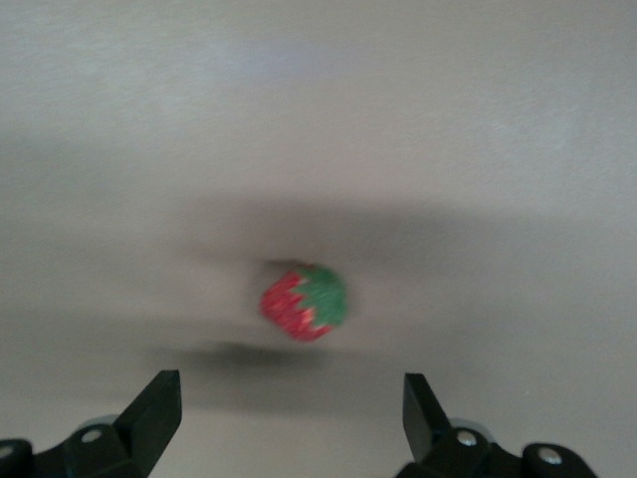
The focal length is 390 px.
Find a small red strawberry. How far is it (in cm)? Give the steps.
Position in the image: (306, 304)
Endpoints: (283, 328), (336, 275)
Span in the image = √((336 - 283)² + (328 - 275)²) = 75 px
Actual span ≈ 3.3 cm
Depth = focal length × actual span / span in the image = 390 × 3.3 / 75 = 17.2 cm
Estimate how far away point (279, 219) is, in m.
0.18
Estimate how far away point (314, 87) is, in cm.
16.4
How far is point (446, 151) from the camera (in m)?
0.18
